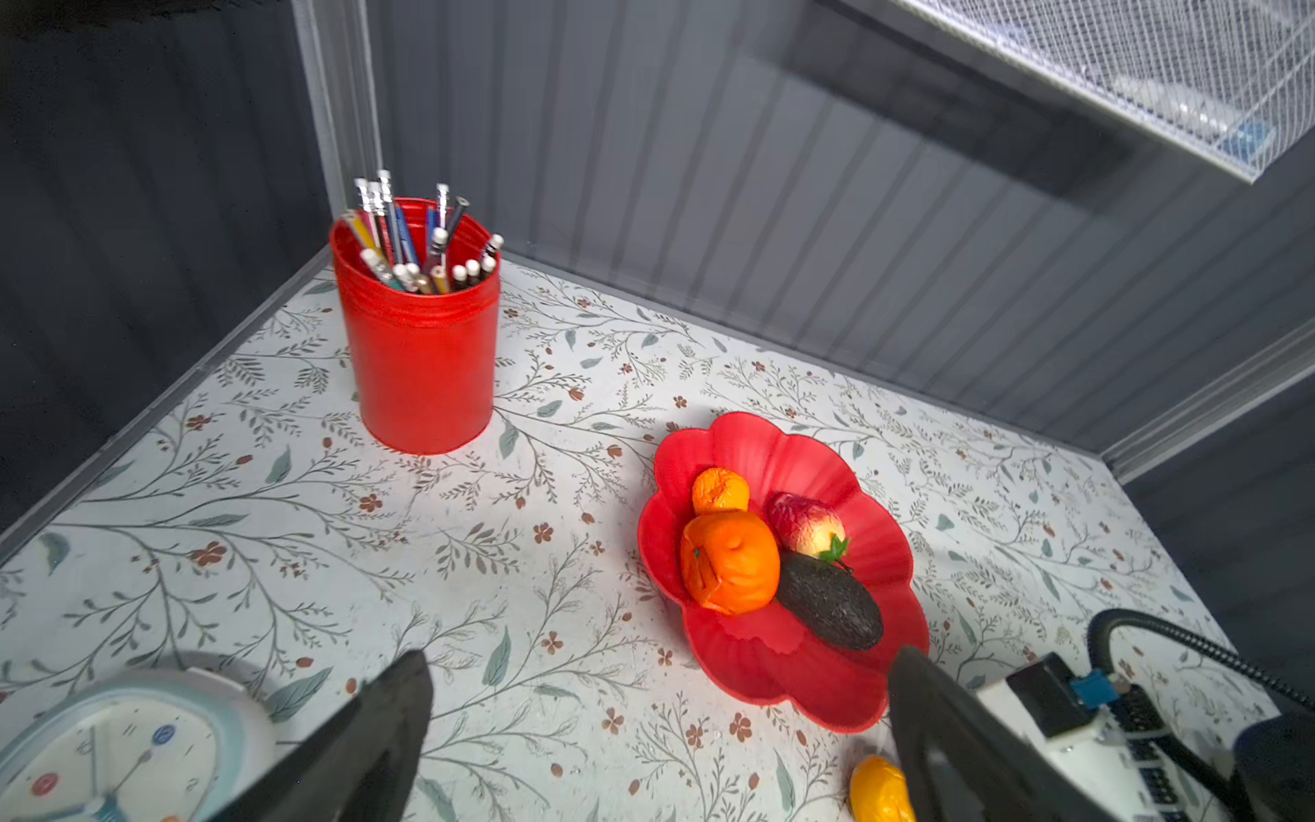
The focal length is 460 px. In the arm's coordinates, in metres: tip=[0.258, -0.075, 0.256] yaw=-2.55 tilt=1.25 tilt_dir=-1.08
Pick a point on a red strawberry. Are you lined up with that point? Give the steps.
Red strawberry: at (805, 523)
Going straight down, the gripper lands at: (526, 816)
Offset right in the image ≈ 0.202 m
Offset up in the image ≈ 0.186 m
Image right, in the arm's axes = (cos(yaw), sin(yaw)) = (cos(-2.55), sin(-2.55)) = (-0.830, -0.558)
Image up, in the arm's axes = (-sin(yaw), cos(yaw)) = (0.558, -0.830)
Move = offset right × image right + offset up × image up = 0.202 × (-0.830, -0.558) + 0.186 × (0.558, -0.830) = (-0.064, -0.267) m
Goal = tip + move = (0.258, -0.075) + (-0.064, -0.267) = (0.194, -0.342) m
Length of the move = √((-0.064)² + (-0.267)²) = 0.275 m
Lined up (within 0.02 m)? 0.275 ≥ 0.02, so no
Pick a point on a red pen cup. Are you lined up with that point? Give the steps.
Red pen cup: at (422, 340)
Going straight down, the gripper lands at: (526, 816)
Offset right in the image ≈ -0.118 m
Offset up in the image ≈ 0.212 m
Image right, in the arm's axes = (cos(yaw), sin(yaw)) = (cos(-2.55), sin(-2.55)) = (-0.830, -0.558)
Image up, in the arm's axes = (-sin(yaw), cos(yaw)) = (0.558, -0.830)
Move = offset right × image right + offset up × image up = -0.118 × (-0.830, -0.558) + 0.212 × (0.558, -0.830) = (0.216, -0.110) m
Goal = tip + move = (0.258, -0.075) + (0.216, -0.110) = (0.474, -0.185) m
Length of the move = √(0.216² + (-0.110)²) = 0.242 m
Lined up (within 0.02 m)? 0.242 ≥ 0.02, so no
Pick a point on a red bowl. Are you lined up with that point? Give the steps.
Red bowl: at (760, 655)
Going straight down, the gripper lands at: (526, 816)
Offset right in the image ≈ 0.160 m
Offset up in the image ≈ 0.093 m
Image right, in the arm's axes = (cos(yaw), sin(yaw)) = (cos(-2.55), sin(-2.55)) = (-0.830, -0.558)
Image up, in the arm's axes = (-sin(yaw), cos(yaw)) = (0.558, -0.830)
Move = offset right × image right + offset up × image up = 0.160 × (-0.830, -0.558) + 0.093 × (0.558, -0.830) = (-0.081, -0.166) m
Goal = tip + move = (0.258, -0.075) + (-0.081, -0.166) = (0.177, -0.241) m
Length of the move = √((-0.081)² + (-0.166)²) = 0.185 m
Lined up (within 0.02 m)? 0.185 ≥ 0.02, so no
